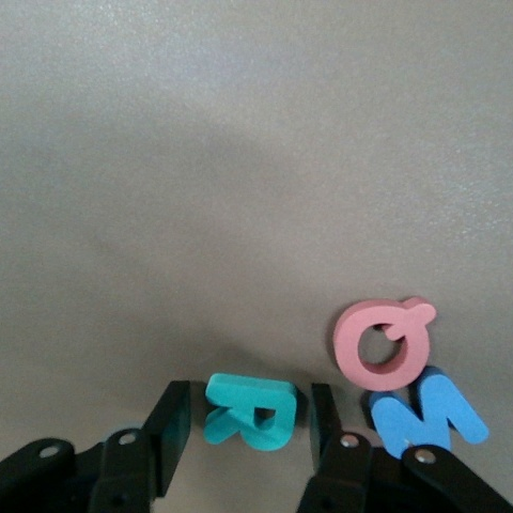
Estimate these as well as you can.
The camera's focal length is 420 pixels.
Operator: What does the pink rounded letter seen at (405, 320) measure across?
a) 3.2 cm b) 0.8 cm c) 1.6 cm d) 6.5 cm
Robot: a
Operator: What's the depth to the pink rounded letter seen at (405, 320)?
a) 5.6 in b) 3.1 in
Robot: a
